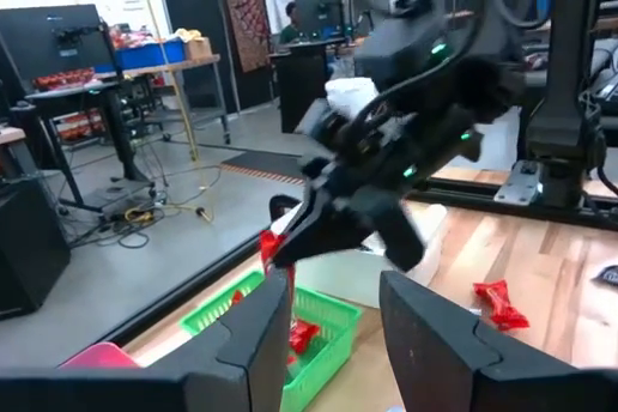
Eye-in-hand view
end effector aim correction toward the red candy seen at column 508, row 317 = Right by 19.5 cm / down by 16.7 cm.
